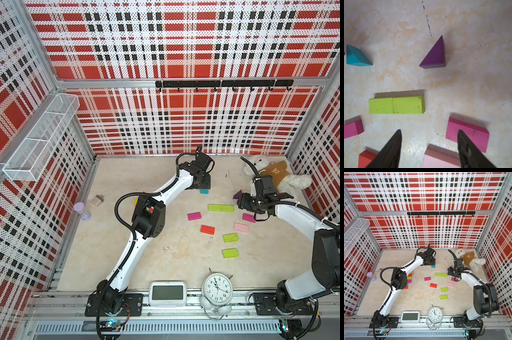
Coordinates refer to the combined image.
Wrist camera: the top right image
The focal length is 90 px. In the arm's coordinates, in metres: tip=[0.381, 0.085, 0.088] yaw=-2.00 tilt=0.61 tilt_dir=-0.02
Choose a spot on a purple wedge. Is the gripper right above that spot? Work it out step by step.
Purple wedge: at (435, 55)
Spot straight below the gripper: (440, 116)
Gap right in the image ≈ -0.002 m
Gap up in the image ≈ 0.095 m
Image right, in the arm's axes = (cos(yaw), sin(yaw)) = (cos(-2.00), sin(-2.00)) = (-0.416, -0.909)
Image up, in the arm's axes = (-sin(yaw), cos(yaw)) = (0.909, -0.416)
Move = gap right * image right + gap up * image up = -0.002 * (-0.416, -0.909) + 0.095 * (0.909, -0.416) = (0.087, -0.038) m
New position = tip + move = (0.381, 0.085) + (0.087, -0.038) = (0.468, 0.047) m
Length of the move = sqrt(0.087^2 + (-0.038)^2) = 0.095 m
Lined up (within 0.02 m)? 0.095 >= 0.02, so no
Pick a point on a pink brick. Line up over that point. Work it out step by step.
Pink brick: at (439, 159)
Spot straight below the gripper: (440, 116)
Gap right in the image ≈ 0.000 m
Gap up in the image ≈ -0.063 m
Image right, in the arm's axes = (cos(yaw), sin(yaw)) = (cos(-2.00), sin(-2.00)) = (-0.416, -0.909)
Image up, in the arm's axes = (-sin(yaw), cos(yaw)) = (0.909, -0.416)
Move = gap right * image right + gap up * image up = 0.000 * (-0.416, -0.909) + (-0.063) * (0.909, -0.416) = (-0.057, 0.026) m
New position = tip + move = (0.381, 0.085) + (-0.057, 0.026) = (0.324, 0.111) m
Length of the move = sqrt((-0.057)^2 + 0.026^2) = 0.063 m
Lined up already (within 0.02 m)? 0.063 >= 0.02, so no
